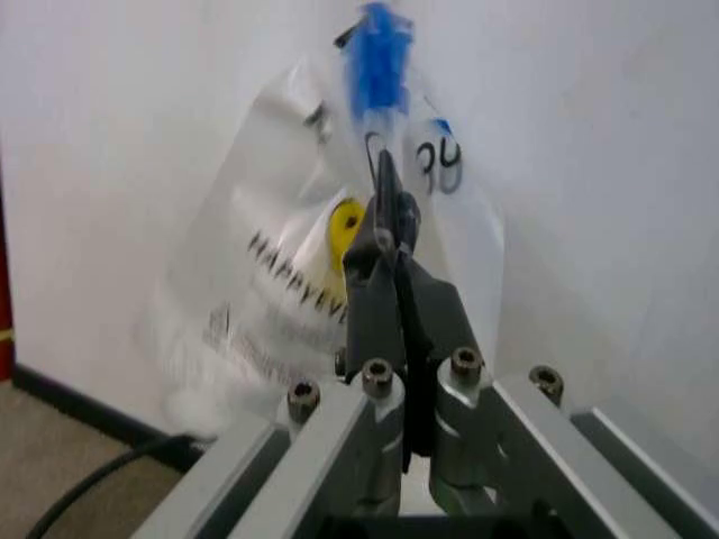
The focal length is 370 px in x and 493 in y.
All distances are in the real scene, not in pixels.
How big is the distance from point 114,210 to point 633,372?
0.854 m

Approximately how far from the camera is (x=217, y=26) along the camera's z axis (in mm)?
556

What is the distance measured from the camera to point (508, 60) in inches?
17.71

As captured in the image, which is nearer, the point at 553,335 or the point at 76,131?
the point at 553,335

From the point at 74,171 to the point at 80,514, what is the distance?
1.529 ft

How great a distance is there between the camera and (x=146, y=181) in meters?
0.641

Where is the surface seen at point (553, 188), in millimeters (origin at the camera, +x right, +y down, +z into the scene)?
(252, -80, 457)

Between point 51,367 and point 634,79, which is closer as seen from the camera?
point 634,79

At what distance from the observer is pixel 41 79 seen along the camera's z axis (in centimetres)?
67.9

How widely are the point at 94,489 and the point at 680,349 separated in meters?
0.933

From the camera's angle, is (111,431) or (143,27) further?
(111,431)

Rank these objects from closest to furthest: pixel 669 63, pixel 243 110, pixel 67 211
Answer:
pixel 669 63 < pixel 243 110 < pixel 67 211

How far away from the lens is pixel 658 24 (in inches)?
15.81

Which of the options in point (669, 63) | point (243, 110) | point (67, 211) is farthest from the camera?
point (67, 211)

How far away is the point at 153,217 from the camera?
2.125 ft

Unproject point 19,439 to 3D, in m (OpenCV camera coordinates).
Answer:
(-0.671, 0.252, 0.724)

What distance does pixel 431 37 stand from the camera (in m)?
0.472

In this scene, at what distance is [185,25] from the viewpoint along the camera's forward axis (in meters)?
0.572

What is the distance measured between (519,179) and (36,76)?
0.862 meters

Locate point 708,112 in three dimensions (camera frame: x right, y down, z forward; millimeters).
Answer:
(396, -134, 401)

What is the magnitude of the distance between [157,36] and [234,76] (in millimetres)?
152

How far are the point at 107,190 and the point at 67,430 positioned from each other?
1.328ft

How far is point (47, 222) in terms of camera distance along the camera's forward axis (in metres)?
0.732
